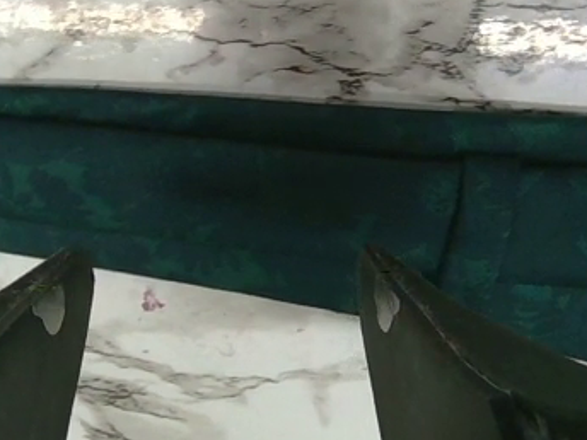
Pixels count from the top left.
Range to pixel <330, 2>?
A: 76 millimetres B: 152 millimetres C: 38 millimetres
B

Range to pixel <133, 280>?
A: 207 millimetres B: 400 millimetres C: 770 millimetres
A

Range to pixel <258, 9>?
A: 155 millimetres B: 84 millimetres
A

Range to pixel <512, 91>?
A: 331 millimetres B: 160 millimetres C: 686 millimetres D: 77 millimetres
B

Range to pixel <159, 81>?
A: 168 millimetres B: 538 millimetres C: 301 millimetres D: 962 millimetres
A

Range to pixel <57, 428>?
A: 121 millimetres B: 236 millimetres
A

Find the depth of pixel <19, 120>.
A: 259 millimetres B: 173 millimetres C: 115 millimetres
B

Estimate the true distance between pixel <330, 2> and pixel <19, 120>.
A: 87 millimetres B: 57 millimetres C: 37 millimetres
A

